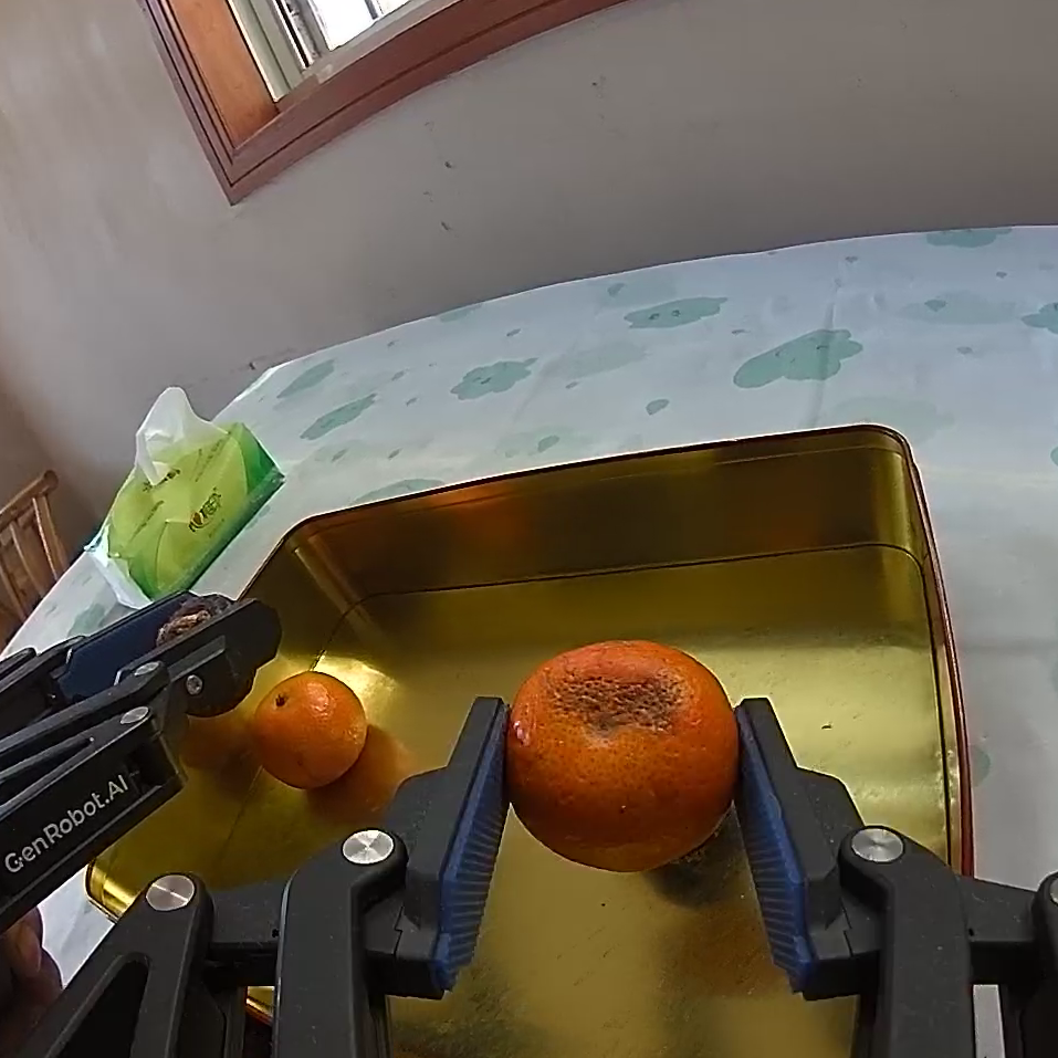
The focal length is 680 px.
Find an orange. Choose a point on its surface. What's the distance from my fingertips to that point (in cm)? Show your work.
Where the fingertips would meet: pixel (628, 731), depth ≈ 12.9 cm
Orange: pixel (622, 732), depth ≈ 10.3 cm
Ahead = object depth − fingertip depth = 10.3 − 12.9 = -2.6 cm
Right of the fingertips ≈ -0.1 cm
Down from the fingertips ≈ -0.7 cm
Total distance = √(ahead² + right² + down²) = √((-2.6)² + (-0.1)² + (-0.7)²) = 2.7 cm
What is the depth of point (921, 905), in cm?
6.4
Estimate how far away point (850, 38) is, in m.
0.40
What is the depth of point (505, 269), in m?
0.69
